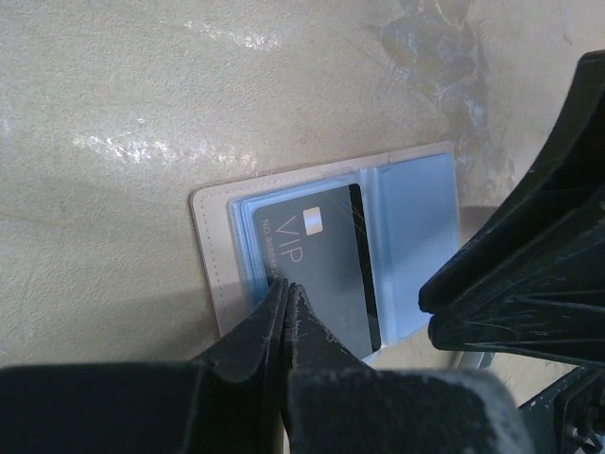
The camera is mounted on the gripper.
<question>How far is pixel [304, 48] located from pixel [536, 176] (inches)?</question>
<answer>About 4.3 inches apart.</answer>
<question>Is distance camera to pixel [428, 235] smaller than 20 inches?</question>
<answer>Yes</answer>
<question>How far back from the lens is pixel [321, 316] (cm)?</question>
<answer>16.4 centimetres from the camera.</answer>
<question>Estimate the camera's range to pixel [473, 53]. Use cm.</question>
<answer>Somewhere near 22.4 centimetres.</answer>
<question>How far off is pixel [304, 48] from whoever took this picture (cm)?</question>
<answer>Around 15.6 centimetres.</answer>
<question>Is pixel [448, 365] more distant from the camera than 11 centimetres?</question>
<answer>Yes</answer>
